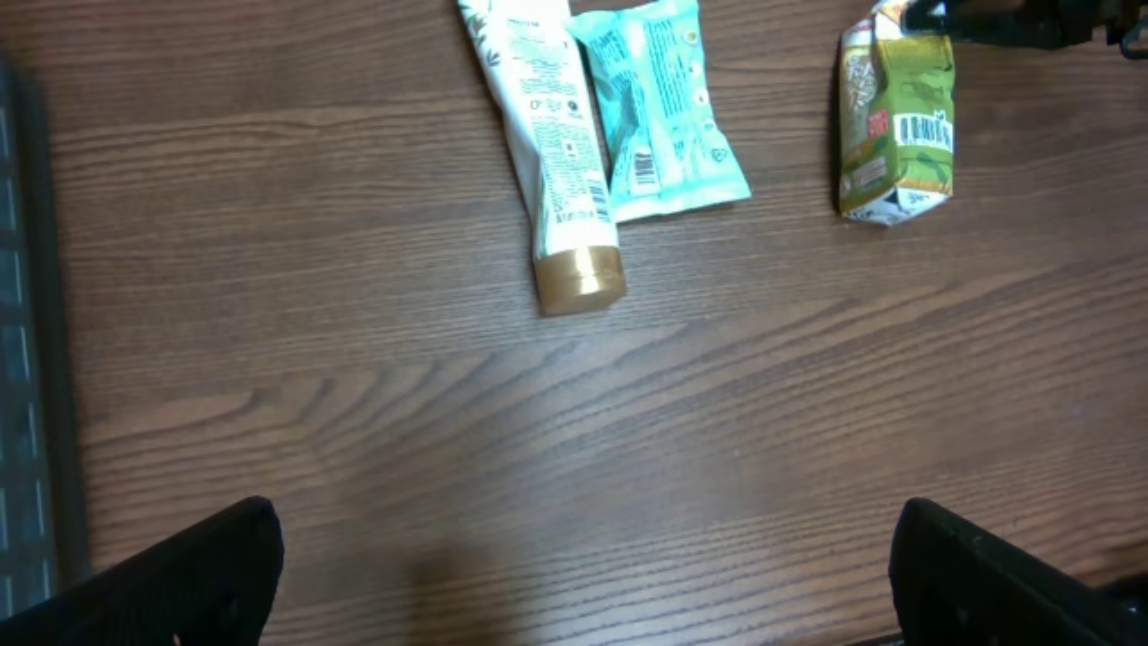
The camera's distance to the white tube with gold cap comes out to 32.4 centimeters.
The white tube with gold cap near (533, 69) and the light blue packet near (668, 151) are 8.9 centimeters apart.
